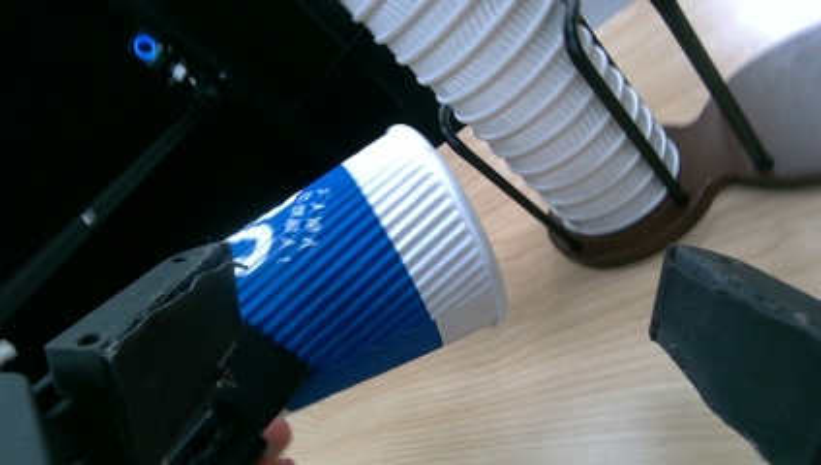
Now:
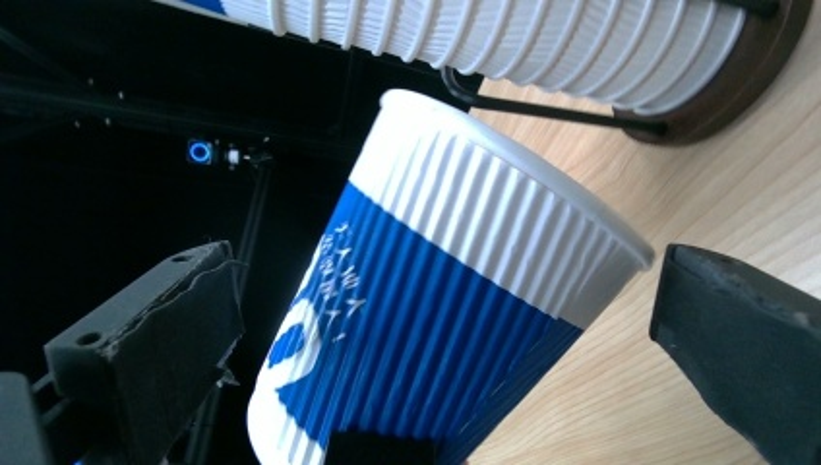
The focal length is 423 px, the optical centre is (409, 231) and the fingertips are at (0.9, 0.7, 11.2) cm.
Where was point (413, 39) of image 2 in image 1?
[439, 69]
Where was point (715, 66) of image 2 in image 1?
[633, 219]
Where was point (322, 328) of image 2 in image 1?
[273, 248]
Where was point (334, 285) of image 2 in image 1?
[297, 224]
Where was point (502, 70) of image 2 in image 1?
[490, 135]
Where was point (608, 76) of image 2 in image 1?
[560, 185]
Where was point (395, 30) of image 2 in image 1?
[431, 54]
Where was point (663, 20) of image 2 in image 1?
[616, 167]
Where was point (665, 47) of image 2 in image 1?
[610, 185]
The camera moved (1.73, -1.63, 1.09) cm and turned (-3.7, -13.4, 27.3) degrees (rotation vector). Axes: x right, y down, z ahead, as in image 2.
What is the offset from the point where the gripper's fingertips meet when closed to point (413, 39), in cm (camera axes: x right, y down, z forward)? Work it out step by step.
Same point in image 1: (439, 69)
Lens distortion: small
With the camera's turn undone = (439, 69) rotated by (3.7, 13.4, -27.3) degrees = (450, 14)
Disparity in x = 450 - 413 = 37 px
Pixels from centre = 450 - 409 = 41 px
Depth = (focal length * move right - pixels from centre * move ahead) / disparity = (423 * 1.73 - 41 * 1.09) / 37 = (731.79 - 44.69) / 37 = 687.1 / 37 = 18.6 cm
Right of the camera = (x - centre x) * depth / focal length = (413 - 409) * 18.6 / 423 = 0.2 cm
Down from the camera = (y - centre y) * depth / focal length = (39 - 231) * 18.6 / 423 = -8.4 cm
Offset = (right, down, depth) - fingertips = (0.2, -8.4, 18.6) - (0.9, 0.7, 11.2) = (-0.7, -9.1, 7.4) cm
Would closing now pinch that exact spot? no
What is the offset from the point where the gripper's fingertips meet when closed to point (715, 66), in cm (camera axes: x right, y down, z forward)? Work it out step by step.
Same point in image 1: (633, 219)
Lens distortion: small
With the camera's turn undone = (633, 219) rotated by (3.7, 13.4, -27.3) degrees = (735, 42)
Disparity in y = 42 - 66 = -24 px
Pixels from centre = 42 - 231 = -189 px
Depth = (focal length * move down - pixels from centre * move ahead) / disparity = (423 * (-1.63) - (-189) * 1.09) / (-24) = (-689.49 - (-206.01)) / (-24) = -483.48 / (-24) = 20.1 cm
Right of the camera ≈ 14.7 cm
Down from the camera ≈ -7.9 cm
Offset = (right, down, depth) - fingertips = (14.7, -7.9, 20.1) - (0.9, 0.7, 11.2) = (13.8, -8.6, 8.9) cm
Would closing now pinch that exact spot? no
